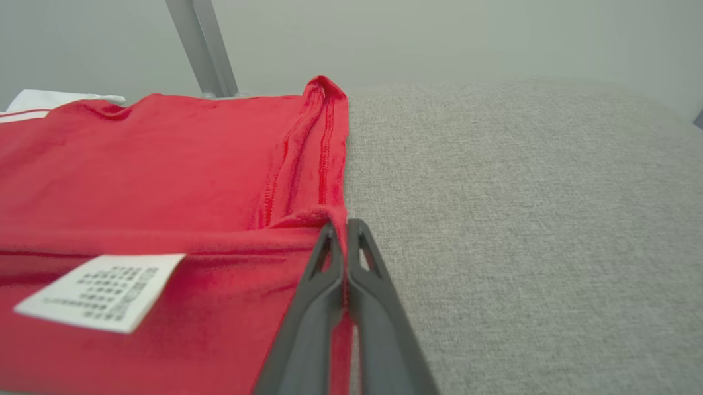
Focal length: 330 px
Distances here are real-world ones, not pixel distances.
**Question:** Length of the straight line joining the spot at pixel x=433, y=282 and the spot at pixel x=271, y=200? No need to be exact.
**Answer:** They're about 4 inches apart.

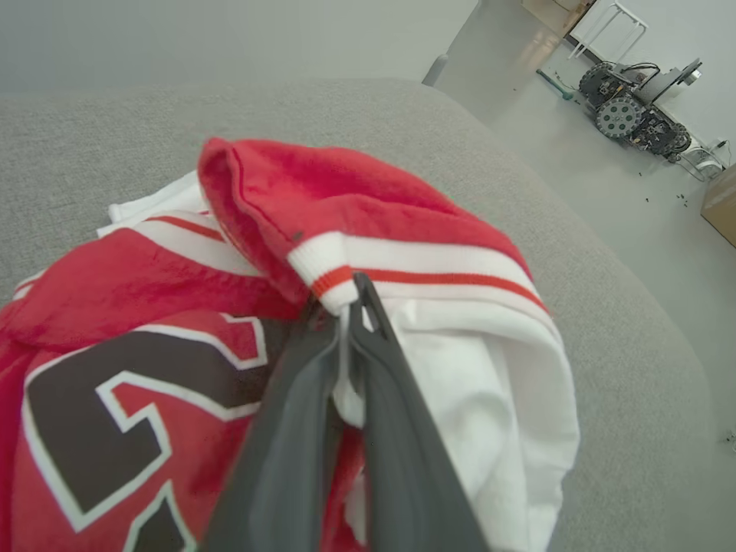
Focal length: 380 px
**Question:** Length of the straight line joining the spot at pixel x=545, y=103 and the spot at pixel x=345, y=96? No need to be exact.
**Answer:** They're about 88 inches apart.

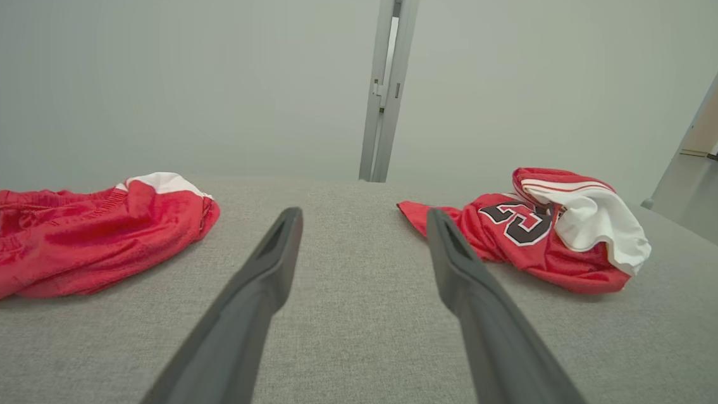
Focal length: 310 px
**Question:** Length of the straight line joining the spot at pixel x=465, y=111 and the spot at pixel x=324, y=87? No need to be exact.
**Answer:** They're about 14 inches apart.

